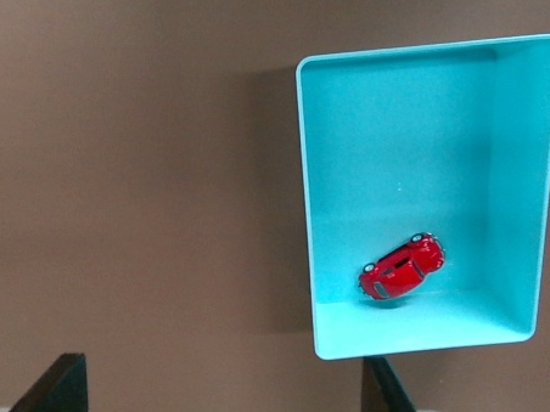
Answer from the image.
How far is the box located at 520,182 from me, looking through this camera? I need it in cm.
51.9
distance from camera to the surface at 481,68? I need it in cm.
53.0
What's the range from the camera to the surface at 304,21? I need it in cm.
50.1
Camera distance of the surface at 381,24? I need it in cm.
50.7
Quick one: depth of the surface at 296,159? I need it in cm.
54.7
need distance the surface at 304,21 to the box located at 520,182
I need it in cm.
29.2
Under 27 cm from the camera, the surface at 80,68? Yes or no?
no
